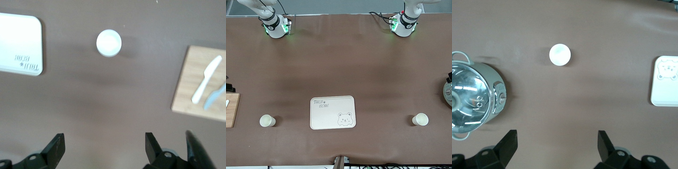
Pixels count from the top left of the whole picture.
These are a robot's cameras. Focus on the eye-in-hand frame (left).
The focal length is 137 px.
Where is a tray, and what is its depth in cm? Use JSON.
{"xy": [19, 44], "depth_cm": 53.2}
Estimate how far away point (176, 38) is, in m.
0.456
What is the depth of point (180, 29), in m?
0.448
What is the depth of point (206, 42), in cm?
44.7
